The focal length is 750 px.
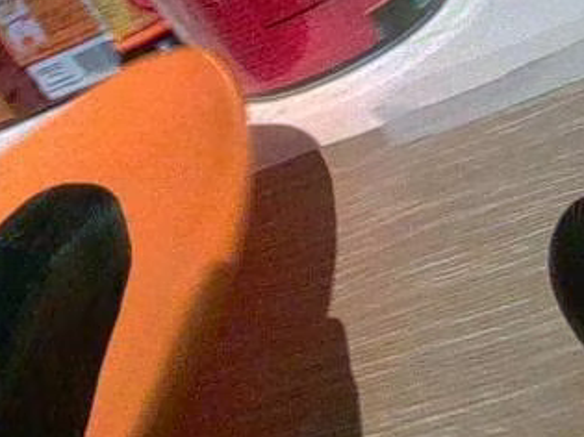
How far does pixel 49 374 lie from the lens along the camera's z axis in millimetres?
76

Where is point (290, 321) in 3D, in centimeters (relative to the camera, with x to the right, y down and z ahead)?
(-0.1, 2.1, 15.4)

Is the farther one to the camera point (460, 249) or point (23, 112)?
point (23, 112)

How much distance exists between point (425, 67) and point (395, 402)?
139 mm

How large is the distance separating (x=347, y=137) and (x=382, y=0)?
69mm

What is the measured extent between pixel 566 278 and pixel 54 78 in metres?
0.399

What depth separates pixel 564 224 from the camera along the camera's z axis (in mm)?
98

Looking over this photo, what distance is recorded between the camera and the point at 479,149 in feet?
0.569

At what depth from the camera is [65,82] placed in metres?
0.441

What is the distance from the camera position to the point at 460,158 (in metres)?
0.174

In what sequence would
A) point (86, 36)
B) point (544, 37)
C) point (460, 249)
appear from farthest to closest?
point (86, 36) > point (544, 37) > point (460, 249)

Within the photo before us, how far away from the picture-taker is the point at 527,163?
6.25 inches

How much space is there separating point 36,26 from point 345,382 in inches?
14.04

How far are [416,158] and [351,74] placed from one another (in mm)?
87

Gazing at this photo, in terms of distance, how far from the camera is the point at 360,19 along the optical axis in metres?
0.256

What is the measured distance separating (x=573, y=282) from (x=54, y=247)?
0.063 metres

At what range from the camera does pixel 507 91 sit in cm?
19.1

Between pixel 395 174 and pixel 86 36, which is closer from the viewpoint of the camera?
pixel 395 174

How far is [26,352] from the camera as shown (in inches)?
2.76

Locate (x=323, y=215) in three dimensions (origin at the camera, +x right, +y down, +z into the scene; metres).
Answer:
(0.007, -0.001, 0.184)

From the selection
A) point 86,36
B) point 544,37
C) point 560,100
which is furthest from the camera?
point 86,36

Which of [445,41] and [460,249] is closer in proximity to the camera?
[460,249]

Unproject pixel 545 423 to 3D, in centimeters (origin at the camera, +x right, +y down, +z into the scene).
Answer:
(3.5, 2.8, 10.6)
